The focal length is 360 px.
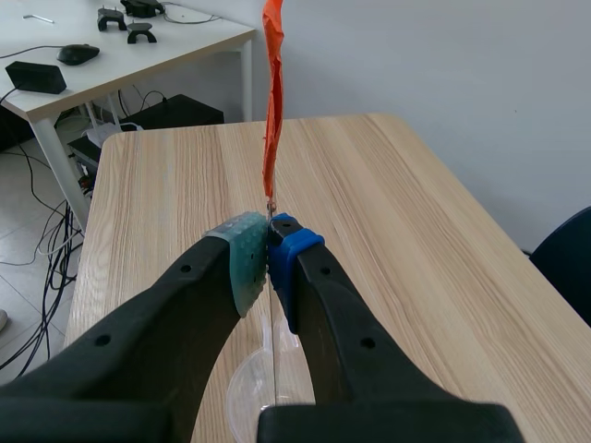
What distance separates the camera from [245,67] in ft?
4.121

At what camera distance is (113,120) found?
138.0 centimetres

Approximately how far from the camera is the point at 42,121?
2.462 ft

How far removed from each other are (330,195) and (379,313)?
219mm

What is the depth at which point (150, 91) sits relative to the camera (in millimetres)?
1571

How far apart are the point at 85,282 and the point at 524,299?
0.554 m

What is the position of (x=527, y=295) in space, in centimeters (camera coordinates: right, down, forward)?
(29.7, 10.0, 46.9)

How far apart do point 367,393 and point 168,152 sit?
645 mm

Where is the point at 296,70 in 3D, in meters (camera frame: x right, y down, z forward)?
(-0.015, -0.482, 1.165)

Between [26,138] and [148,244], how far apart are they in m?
2.077

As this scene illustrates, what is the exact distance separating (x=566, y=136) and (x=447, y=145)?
270 millimetres

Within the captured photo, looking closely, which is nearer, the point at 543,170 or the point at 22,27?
the point at 543,170

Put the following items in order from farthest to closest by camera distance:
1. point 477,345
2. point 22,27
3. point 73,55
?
point 22,27 > point 73,55 > point 477,345

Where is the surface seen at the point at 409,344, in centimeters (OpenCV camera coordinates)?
(12.3, 14.2, 40.8)

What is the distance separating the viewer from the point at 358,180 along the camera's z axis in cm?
61.6

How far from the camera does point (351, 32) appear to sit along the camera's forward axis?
3.213 ft

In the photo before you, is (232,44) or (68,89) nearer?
(68,89)

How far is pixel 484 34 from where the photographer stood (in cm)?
79.0

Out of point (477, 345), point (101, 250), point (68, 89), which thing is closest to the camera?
point (477, 345)

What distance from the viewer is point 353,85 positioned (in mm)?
1065

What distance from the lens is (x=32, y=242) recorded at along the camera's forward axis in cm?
152.5

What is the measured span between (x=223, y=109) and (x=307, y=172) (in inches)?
39.83

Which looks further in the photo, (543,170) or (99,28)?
(99,28)
